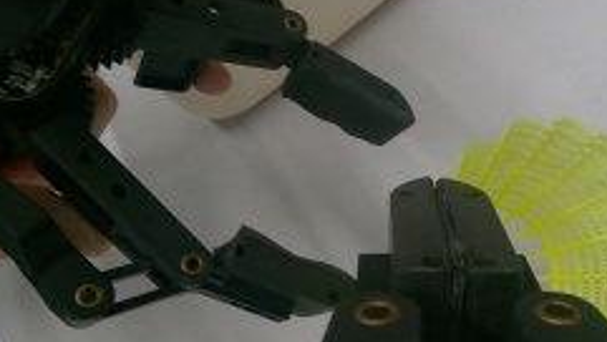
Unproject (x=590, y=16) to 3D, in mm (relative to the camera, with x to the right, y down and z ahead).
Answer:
(128, -70, 230)

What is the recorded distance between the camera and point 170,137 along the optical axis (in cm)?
31.6

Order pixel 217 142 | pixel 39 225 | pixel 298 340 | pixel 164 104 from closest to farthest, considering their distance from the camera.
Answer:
pixel 39 225 < pixel 298 340 < pixel 217 142 < pixel 164 104

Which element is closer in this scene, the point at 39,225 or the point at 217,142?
the point at 39,225

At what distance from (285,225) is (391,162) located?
5.6 cm

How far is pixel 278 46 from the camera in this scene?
16.4cm

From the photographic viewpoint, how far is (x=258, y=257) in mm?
139

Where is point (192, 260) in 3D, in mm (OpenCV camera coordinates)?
(-26, 22, 137)

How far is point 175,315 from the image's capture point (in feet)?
0.84

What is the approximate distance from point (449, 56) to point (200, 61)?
12.7 cm

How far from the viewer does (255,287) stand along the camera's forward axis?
0.14 meters

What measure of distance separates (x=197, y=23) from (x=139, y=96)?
20.6cm

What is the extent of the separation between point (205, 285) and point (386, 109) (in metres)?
0.08

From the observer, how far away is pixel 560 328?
2.50 inches

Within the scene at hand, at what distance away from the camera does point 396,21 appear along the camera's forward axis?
0.28m

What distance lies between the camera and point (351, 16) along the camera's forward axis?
273 millimetres

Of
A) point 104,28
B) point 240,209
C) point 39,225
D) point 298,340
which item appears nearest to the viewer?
point 39,225

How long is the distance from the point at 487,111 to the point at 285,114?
0.10 meters

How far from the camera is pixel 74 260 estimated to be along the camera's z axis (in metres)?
0.12

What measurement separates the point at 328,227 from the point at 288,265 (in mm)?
100

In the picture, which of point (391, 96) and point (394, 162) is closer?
point (391, 96)

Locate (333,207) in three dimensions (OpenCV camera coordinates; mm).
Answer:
(14, 16, 245)
